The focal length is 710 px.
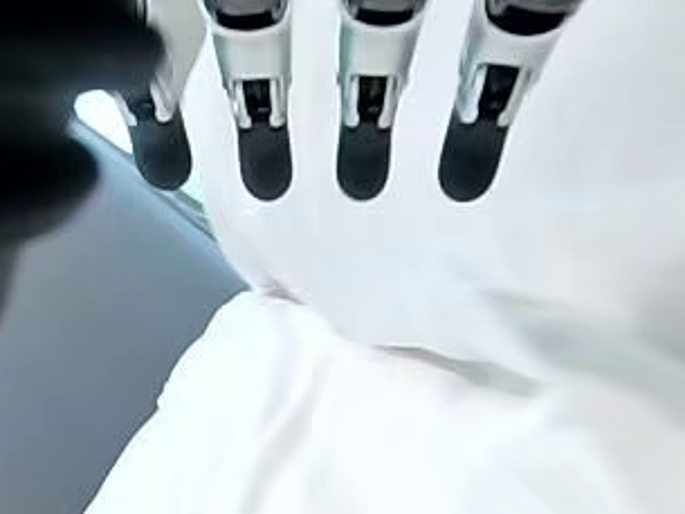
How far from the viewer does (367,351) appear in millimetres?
449

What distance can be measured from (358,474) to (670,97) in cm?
23.3

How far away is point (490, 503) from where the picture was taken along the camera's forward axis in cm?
29.5

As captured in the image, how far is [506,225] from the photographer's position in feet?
1.046

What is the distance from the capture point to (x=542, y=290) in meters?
0.308

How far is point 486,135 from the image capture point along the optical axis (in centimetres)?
15.4

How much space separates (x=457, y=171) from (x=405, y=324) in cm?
25.1

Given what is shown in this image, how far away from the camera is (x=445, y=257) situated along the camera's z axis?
364 millimetres

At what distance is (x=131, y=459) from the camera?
67.1 centimetres

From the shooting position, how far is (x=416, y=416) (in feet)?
1.199

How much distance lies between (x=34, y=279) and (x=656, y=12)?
1.022m

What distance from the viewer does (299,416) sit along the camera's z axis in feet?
1.487

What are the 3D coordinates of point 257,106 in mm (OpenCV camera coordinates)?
(-20, -34, 162)

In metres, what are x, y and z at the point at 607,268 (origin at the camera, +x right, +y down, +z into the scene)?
(0.098, 0.005, 0.276)

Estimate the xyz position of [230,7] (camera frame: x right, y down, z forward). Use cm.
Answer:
(-2.0, -4.4, 12.8)

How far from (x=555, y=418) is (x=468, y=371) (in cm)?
7.0
